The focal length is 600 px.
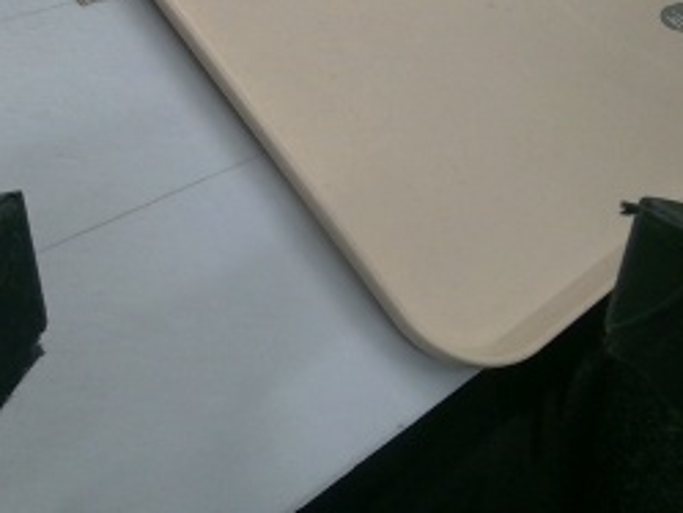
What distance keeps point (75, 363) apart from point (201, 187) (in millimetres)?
73

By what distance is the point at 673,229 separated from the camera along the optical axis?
8.1 centimetres

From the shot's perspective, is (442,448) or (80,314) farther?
(442,448)

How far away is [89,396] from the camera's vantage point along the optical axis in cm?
16.1

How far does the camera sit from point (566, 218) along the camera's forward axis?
0.249m

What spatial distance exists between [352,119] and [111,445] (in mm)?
148

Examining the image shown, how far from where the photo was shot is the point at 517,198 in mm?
245

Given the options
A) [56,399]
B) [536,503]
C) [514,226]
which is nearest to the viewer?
[56,399]

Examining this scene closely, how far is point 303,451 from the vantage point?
174 mm

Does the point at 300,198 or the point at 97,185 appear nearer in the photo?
the point at 97,185

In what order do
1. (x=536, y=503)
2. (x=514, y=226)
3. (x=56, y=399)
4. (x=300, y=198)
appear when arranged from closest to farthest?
(x=56, y=399) → (x=300, y=198) → (x=514, y=226) → (x=536, y=503)

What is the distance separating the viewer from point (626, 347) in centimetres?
8.7

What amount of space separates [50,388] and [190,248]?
0.200 ft

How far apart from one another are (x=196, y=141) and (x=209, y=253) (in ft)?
0.150

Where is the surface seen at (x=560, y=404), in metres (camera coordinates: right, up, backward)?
(0.099, -0.068, -0.280)

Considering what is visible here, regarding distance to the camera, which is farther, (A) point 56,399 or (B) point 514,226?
(B) point 514,226

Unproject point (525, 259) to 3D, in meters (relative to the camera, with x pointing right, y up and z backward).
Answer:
(0.069, -0.001, -0.232)

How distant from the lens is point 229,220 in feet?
0.662

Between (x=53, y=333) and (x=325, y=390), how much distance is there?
0.083m

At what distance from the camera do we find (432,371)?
20.1 cm

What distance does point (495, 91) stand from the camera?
26.9 cm

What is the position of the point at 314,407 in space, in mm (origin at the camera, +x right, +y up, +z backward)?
(-9, -46, -182)

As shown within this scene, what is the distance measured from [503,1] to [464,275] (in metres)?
0.158
